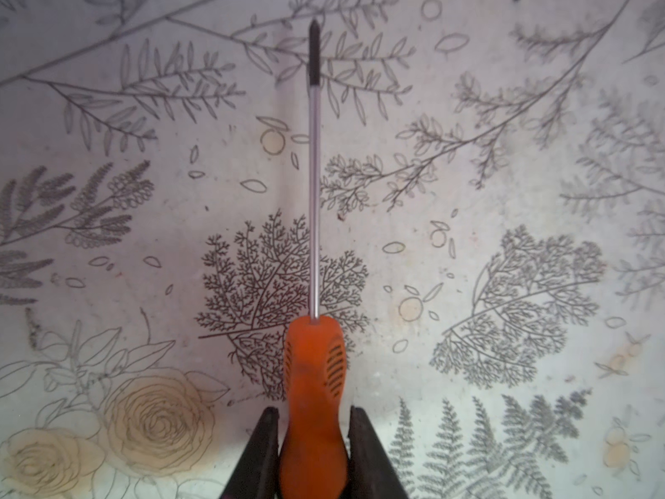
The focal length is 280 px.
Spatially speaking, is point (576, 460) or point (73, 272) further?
point (576, 460)

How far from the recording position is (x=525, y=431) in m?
0.122

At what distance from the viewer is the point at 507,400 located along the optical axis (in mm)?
119

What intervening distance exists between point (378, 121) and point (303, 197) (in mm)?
33

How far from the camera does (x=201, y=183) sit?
0.288 ft

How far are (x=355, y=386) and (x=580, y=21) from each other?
14.0 centimetres

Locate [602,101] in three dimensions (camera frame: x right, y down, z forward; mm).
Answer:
(94, -48, 107)

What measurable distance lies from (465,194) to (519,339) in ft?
0.194

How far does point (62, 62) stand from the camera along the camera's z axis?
0.077 metres

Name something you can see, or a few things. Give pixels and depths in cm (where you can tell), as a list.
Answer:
- slim steel screwdriver (314,359)
- floral table (98,216): 8.4 cm

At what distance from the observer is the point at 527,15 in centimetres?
9.9

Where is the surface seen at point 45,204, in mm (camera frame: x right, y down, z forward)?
(-87, -13, 81)

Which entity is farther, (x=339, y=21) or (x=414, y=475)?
(x=414, y=475)

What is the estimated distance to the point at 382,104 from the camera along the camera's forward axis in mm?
94

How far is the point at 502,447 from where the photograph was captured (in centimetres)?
12.2

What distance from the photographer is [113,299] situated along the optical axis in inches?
3.44

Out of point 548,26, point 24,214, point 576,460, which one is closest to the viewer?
point 24,214

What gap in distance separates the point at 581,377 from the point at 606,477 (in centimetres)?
5.3
